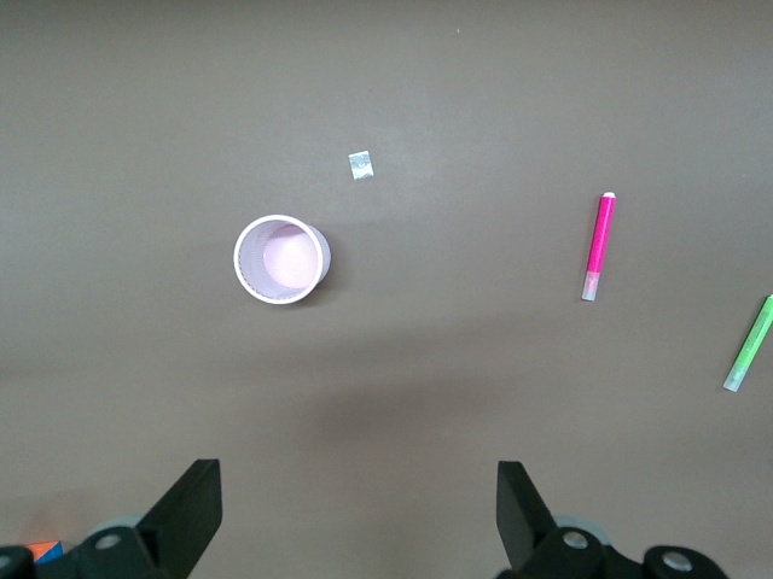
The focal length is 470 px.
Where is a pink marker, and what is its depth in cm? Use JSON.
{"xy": [608, 199], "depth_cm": 55.9}
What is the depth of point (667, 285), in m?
0.579
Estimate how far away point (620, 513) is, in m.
0.616
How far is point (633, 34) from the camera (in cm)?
54.1
